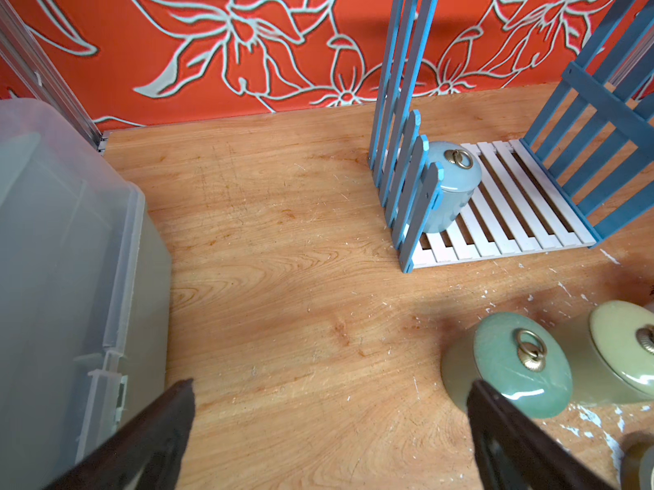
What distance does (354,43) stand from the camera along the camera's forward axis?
0.496 meters

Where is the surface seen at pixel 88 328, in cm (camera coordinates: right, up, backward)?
(-18.1, -5.9, -21.0)

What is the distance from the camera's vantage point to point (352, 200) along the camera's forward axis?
42.9 centimetres

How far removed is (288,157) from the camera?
1.554ft

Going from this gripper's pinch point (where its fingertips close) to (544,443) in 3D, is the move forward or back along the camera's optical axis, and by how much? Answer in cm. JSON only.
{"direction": "back", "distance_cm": 3.0}

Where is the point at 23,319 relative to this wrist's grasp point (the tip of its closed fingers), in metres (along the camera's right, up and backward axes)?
(-0.183, 0.006, -0.070)

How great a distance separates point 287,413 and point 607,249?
488 millimetres

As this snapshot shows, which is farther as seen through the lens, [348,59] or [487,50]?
[487,50]

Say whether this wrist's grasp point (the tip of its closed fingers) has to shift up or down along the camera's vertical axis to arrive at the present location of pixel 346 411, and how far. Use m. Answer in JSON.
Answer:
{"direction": "down", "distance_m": 0.111}

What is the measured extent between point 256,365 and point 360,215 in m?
0.236

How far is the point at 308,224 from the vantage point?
15.84 inches

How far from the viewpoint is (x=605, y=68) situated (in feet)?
1.149

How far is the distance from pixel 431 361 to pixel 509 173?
33.3cm

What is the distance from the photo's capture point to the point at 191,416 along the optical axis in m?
0.099

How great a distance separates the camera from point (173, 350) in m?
0.309

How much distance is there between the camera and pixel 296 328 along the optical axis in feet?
1.070

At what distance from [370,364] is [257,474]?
14.3cm

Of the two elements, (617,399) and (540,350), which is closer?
(540,350)

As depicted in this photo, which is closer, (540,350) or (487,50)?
(540,350)

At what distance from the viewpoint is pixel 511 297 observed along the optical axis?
35.5cm

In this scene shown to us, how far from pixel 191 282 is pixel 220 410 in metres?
0.146

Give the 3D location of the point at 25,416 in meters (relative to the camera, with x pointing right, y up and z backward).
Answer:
(-0.172, -0.091, -0.159)

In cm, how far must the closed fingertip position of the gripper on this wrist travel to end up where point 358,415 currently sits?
22.2

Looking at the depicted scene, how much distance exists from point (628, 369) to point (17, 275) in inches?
17.84

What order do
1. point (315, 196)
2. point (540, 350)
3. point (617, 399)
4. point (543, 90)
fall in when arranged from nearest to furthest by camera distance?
point (540, 350) → point (617, 399) → point (315, 196) → point (543, 90)

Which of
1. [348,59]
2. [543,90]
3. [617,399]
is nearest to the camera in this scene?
[617,399]

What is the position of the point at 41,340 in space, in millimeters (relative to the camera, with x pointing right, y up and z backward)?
(-181, -57, -175)
